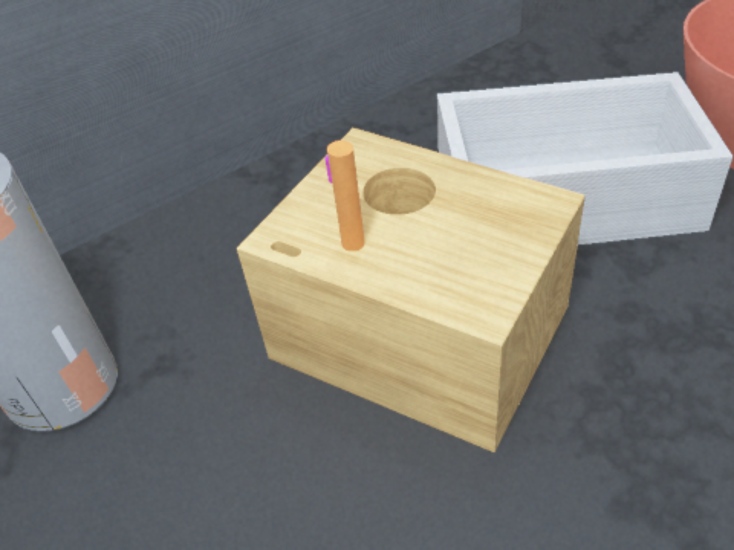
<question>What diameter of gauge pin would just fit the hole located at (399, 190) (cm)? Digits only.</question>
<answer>3</answer>
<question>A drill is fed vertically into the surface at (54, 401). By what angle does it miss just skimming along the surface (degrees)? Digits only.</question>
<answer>0</answer>
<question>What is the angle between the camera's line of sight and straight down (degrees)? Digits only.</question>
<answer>44</answer>
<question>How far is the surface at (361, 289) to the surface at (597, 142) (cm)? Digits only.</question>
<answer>24</answer>
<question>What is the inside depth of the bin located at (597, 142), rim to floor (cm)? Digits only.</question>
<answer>5</answer>
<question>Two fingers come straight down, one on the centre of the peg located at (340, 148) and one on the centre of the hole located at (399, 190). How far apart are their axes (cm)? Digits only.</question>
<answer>4</answer>
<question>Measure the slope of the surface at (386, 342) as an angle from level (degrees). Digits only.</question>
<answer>90</answer>
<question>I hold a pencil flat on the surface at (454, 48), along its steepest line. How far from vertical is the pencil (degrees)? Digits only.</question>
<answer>0</answer>
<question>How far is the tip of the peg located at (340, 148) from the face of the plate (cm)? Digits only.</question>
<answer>5</answer>
